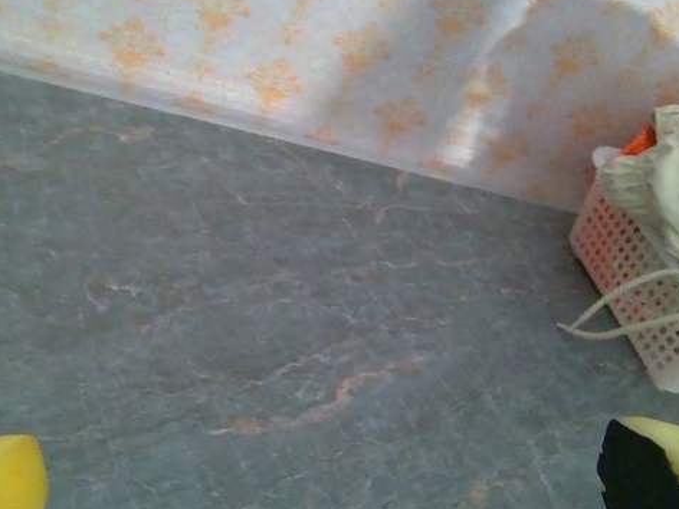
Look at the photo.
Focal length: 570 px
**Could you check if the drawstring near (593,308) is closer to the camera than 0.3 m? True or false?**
False.

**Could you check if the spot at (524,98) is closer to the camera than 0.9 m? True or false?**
True.

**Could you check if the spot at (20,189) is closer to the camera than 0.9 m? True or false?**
True.

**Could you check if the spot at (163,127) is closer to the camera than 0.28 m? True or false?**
False.

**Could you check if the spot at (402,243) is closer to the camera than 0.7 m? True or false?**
True.

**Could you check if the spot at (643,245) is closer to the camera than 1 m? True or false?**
True.

